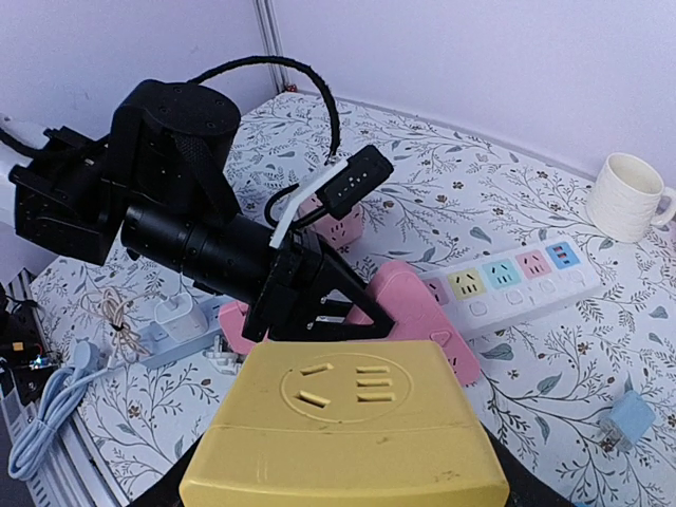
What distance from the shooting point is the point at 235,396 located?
3.07 inches

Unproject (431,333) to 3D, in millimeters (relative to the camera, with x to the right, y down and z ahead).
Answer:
(72, 65, 273)

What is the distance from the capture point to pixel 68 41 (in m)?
0.43

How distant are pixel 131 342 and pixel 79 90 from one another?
0.49m

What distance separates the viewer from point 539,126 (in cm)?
51.4

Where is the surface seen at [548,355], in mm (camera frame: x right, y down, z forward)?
(210, 105, 311)

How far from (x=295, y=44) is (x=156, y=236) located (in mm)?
697

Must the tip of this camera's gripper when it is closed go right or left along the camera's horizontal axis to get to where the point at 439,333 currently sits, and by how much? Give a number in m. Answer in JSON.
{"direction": "right", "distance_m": 0.077}

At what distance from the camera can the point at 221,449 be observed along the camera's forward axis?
0.199 ft

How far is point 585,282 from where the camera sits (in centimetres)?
33.5

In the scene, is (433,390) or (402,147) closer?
(433,390)

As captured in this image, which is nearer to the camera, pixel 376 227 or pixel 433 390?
pixel 433 390

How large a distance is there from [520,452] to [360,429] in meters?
0.28

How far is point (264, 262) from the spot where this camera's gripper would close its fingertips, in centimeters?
15.3

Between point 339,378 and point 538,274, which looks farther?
point 538,274

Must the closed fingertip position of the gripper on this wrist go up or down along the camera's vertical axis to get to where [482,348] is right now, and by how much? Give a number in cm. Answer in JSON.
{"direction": "down", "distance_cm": 4.4}

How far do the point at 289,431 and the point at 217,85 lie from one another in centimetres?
81.7

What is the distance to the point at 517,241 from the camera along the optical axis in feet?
1.35

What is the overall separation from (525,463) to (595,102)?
49.8cm

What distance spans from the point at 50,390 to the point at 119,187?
0.32 metres

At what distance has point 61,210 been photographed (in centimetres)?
17.6

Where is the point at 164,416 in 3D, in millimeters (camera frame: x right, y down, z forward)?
(-184, 174, 320)

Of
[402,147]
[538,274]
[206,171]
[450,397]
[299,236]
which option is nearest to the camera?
[450,397]

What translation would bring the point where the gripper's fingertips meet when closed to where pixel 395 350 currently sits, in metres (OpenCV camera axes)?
(0.014, -0.024, 0.005)

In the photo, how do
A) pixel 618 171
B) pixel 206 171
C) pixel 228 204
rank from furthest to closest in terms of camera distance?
1. pixel 618 171
2. pixel 228 204
3. pixel 206 171

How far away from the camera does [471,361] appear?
0.29 m

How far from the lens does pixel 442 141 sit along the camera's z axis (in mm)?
575
